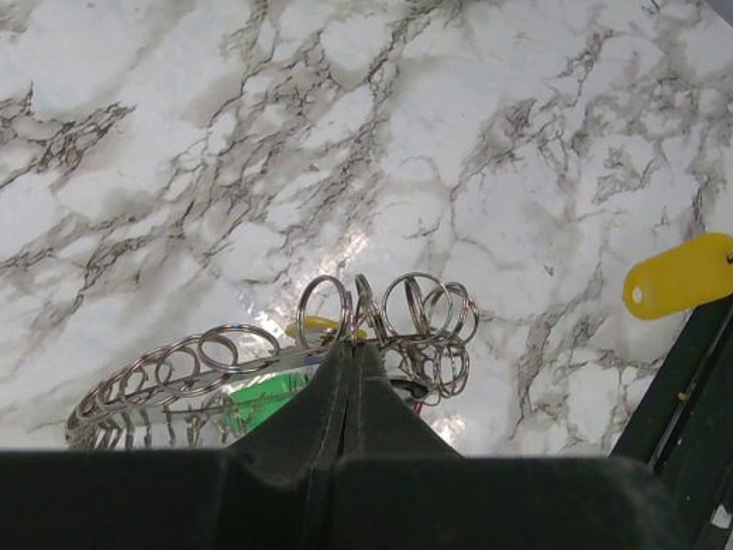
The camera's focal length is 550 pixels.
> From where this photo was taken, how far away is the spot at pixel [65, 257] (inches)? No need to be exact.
12 in
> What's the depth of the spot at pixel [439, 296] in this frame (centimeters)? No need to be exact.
35 cm
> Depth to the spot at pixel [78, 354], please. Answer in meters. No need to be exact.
0.29 m
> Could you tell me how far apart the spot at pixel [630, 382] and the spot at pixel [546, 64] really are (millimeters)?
276 mm
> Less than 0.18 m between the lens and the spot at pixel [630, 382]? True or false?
False
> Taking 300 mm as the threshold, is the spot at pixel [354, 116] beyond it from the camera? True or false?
True
